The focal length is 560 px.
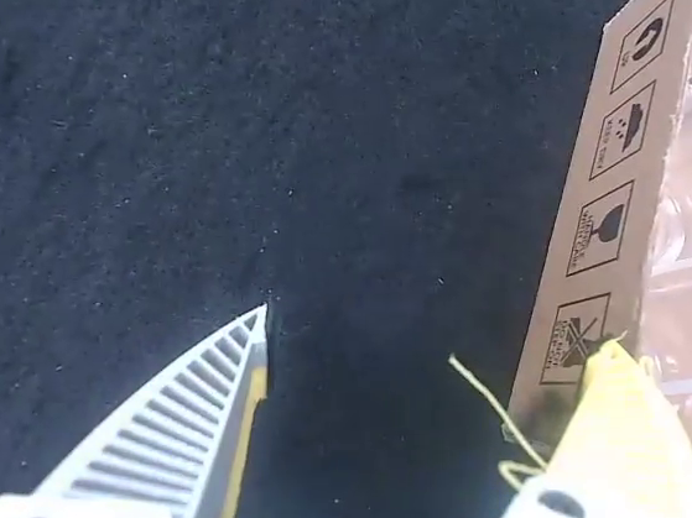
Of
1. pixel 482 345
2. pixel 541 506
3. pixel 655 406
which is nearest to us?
pixel 541 506

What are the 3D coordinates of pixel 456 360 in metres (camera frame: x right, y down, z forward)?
(0.032, 0.030, 0.167)

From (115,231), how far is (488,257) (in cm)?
11.1

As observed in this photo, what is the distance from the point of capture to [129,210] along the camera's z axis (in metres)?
0.159

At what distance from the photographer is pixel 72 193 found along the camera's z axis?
0.515 ft

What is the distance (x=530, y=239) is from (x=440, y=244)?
3.0 centimetres

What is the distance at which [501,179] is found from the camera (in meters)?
0.183

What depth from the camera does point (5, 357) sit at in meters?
0.145

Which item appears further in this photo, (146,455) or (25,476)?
(25,476)

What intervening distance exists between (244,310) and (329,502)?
0.184ft

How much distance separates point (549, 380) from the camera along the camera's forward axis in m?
0.143

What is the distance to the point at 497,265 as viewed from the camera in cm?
17.6

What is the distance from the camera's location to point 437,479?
158 millimetres

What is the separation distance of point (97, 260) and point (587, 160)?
149mm

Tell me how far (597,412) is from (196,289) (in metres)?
0.105

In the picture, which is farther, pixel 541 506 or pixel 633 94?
pixel 633 94

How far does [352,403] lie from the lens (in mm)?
158

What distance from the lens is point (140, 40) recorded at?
0.560ft

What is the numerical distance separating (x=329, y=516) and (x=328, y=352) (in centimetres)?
4.2

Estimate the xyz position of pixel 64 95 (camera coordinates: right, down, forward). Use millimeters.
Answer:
(-82, -48, 163)

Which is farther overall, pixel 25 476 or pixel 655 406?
pixel 25 476

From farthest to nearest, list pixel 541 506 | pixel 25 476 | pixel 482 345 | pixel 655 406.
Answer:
pixel 482 345, pixel 25 476, pixel 655 406, pixel 541 506

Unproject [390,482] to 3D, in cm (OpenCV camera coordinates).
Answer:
(1.2, 6.1, 15.6)
